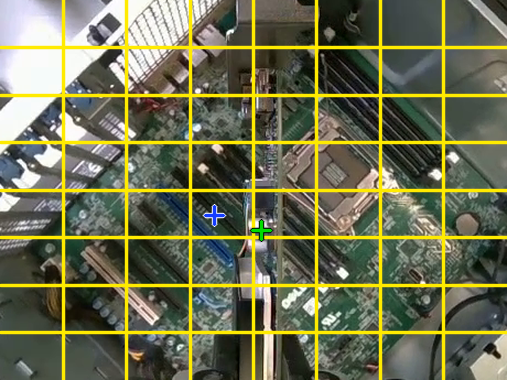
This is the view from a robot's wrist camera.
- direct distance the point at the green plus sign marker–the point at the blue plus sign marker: 8.0 inches.
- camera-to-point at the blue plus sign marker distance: 14.5 inches.
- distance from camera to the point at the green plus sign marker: 6.6 inches.
